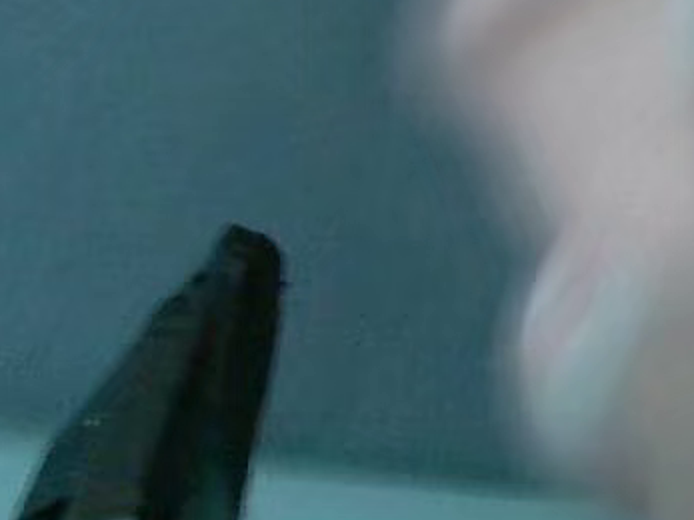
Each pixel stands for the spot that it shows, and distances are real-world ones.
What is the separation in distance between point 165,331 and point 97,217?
16.5 centimetres

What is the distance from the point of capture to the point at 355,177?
267 mm

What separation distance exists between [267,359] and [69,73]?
0.181 m

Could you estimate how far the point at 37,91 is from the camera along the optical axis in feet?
0.813

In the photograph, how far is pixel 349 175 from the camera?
0.266m

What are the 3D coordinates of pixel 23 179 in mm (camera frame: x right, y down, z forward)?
(-91, -23, 240)

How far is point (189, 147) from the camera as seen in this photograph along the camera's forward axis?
256 millimetres

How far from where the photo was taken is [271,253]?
10.6 cm

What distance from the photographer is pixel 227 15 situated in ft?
0.884

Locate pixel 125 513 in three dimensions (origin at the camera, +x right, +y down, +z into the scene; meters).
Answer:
(-0.018, 0.020, 0.070)

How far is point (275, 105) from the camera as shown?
0.875 ft

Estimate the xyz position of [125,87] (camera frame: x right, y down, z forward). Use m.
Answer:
(-0.067, -0.053, 0.255)

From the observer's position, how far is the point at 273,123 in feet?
0.869

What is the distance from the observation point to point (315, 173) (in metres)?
0.264

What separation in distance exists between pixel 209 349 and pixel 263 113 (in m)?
0.188

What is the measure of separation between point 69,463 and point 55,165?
0.601ft
